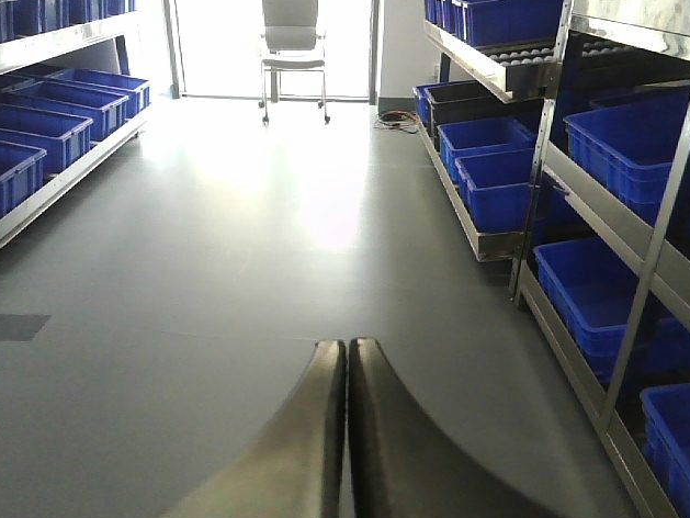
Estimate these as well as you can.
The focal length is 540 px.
Operator: Please report the distance between the lens and point [447, 323].
a: 1.78 meters
b: 1.11 meters
Robot: a
Operator: camera to the chair at pixel [293, 43] distance pls
a: 4.21 meters
b: 2.28 meters
Robot: a
Operator: Looking at this photo, what's the depth of point [499, 457]?
a: 0.91 meters
b: 1.29 meters
Robot: b
